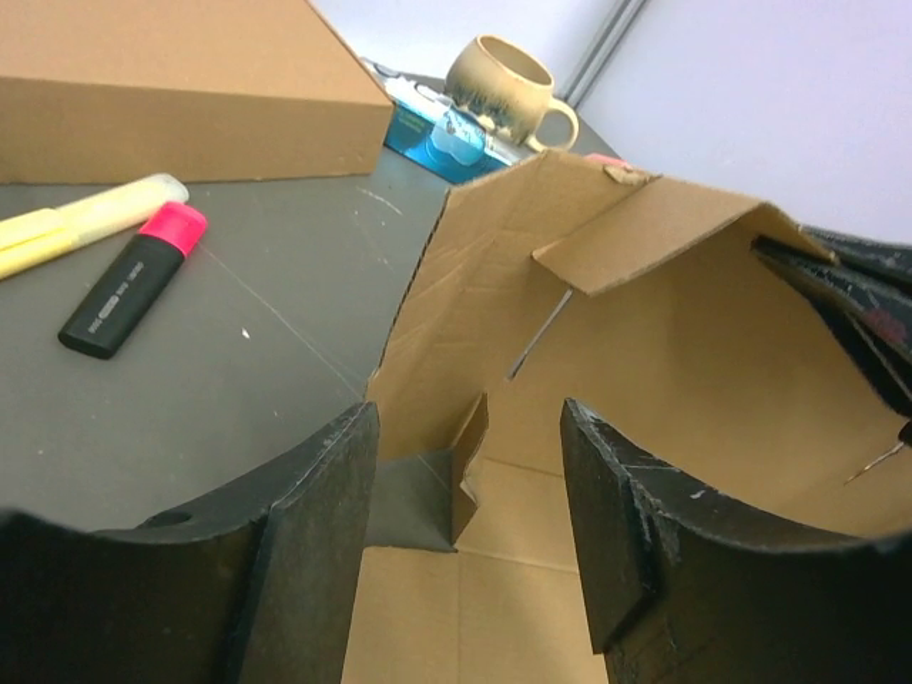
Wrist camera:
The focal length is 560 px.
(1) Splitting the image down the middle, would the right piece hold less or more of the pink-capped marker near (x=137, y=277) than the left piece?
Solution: Less.
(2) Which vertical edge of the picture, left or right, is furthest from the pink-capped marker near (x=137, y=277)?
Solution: Right.
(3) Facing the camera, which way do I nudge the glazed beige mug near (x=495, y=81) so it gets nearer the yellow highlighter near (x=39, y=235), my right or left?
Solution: Right.
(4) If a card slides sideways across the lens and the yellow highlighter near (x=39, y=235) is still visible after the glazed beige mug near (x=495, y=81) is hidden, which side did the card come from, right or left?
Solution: Right.
